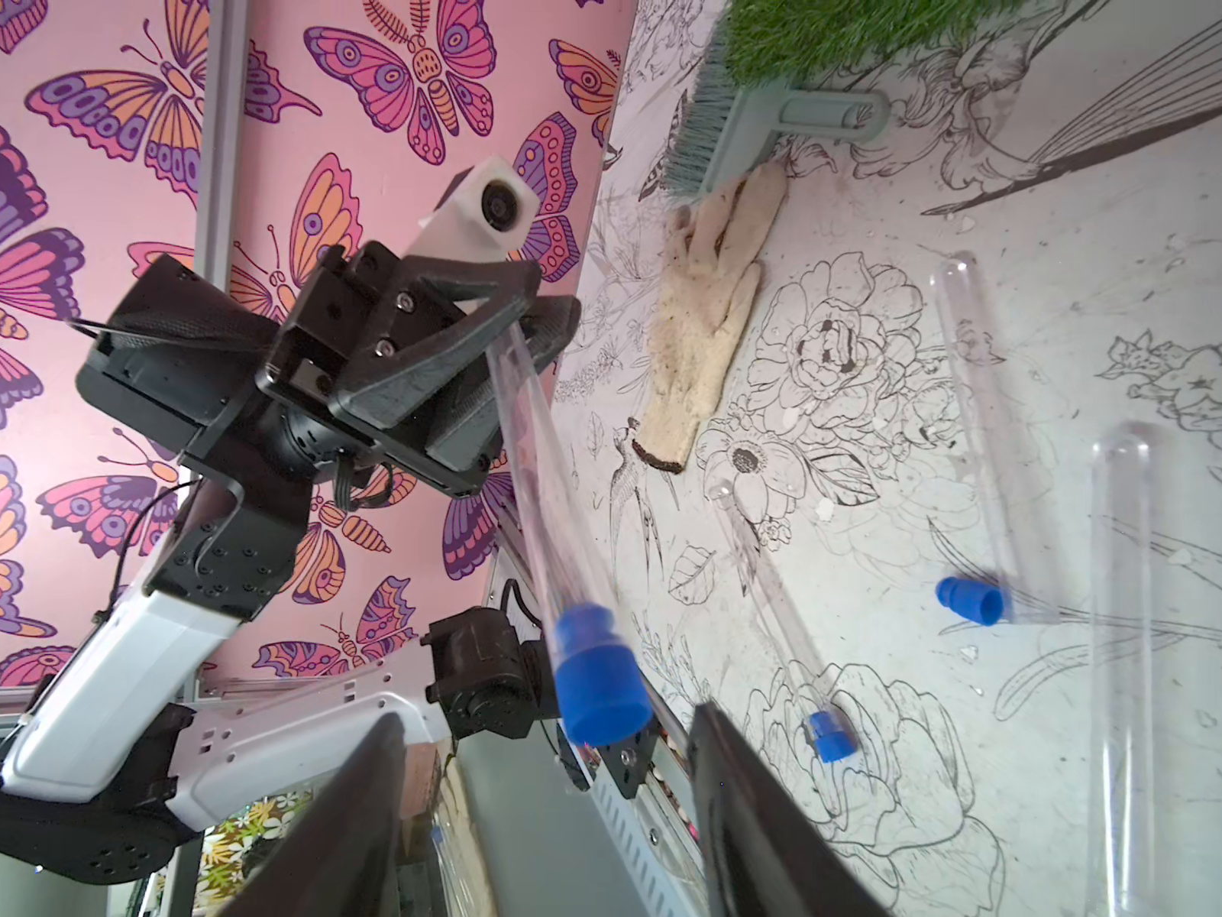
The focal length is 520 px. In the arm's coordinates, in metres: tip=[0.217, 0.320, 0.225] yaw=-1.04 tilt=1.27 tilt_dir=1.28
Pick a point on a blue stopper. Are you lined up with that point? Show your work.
Blue stopper: pixel (975, 600)
Spot straight below the gripper: (1118, 694)
Gap right in the picture ~ -0.030 m
Gap up in the picture ~ 0.030 m
Picture right, in the arm's axes = (cos(yaw), sin(yaw)) = (cos(-1.04), sin(-1.04)) = (0.506, -0.862)
Picture up, in the arm's axes = (-sin(yaw), cos(yaw)) = (0.862, 0.506)
Move = gap right * picture right + gap up * picture up = -0.030 * (0.506, -0.862) + 0.030 * (0.862, 0.506) = (0.011, 0.041) m
New position = tip + move = (0.217, 0.320) + (0.011, 0.041) = (0.228, 0.361) m
Length of the move = sqrt(0.011**2 + 0.041**2) = 0.042 m
Lined up (within 0.02 m)? 0.042 >= 0.02, so no
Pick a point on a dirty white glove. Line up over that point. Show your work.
Dirty white glove: pixel (716, 240)
Spot straight below the gripper: (1118, 694)
Gap right in the picture ~ -0.139 m
Gap up in the picture ~ 0.266 m
Picture right, in the arm's axes = (cos(yaw), sin(yaw)) = (cos(-1.04), sin(-1.04)) = (0.506, -0.862)
Picture up, in the arm's axes = (-sin(yaw), cos(yaw)) = (0.862, 0.506)
Move = gap right * picture right + gap up * picture up = -0.139 * (0.506, -0.862) + 0.266 * (0.862, 0.506) = (0.159, 0.254) m
New position = tip + move = (0.217, 0.320) + (0.159, 0.254) = (0.376, 0.574) m
Length of the move = sqrt(0.159**2 + 0.254**2) = 0.300 m
Lined up before the move (within 0.02 m)? 0.300 >= 0.02, so no
